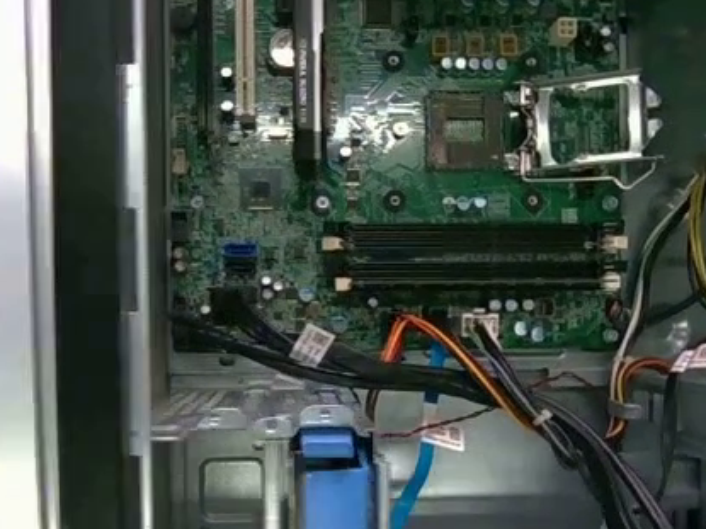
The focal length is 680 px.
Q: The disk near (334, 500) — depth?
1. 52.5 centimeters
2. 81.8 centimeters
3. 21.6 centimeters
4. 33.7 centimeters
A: 3
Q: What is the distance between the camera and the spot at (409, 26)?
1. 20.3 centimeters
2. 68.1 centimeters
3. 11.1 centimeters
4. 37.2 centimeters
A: 4
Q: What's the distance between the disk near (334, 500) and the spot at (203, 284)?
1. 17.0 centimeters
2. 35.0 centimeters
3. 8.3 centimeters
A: 1
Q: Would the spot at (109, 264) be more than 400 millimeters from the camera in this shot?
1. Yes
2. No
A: 2
